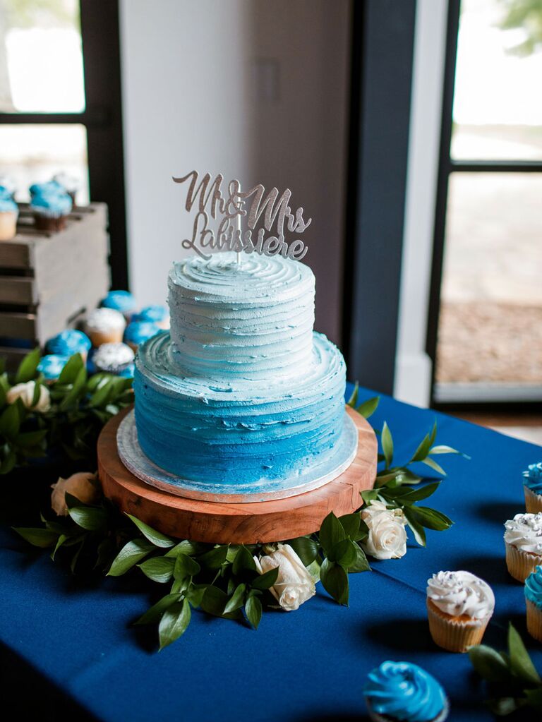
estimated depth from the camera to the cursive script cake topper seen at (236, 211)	1.43 m
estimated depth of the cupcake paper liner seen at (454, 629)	1.27 m
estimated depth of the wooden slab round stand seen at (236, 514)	1.34 m
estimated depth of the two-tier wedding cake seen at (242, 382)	1.39 m
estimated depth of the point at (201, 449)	1.39 m
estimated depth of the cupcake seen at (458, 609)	1.26 m
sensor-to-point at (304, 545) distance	1.37 m
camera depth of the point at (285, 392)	1.38 m
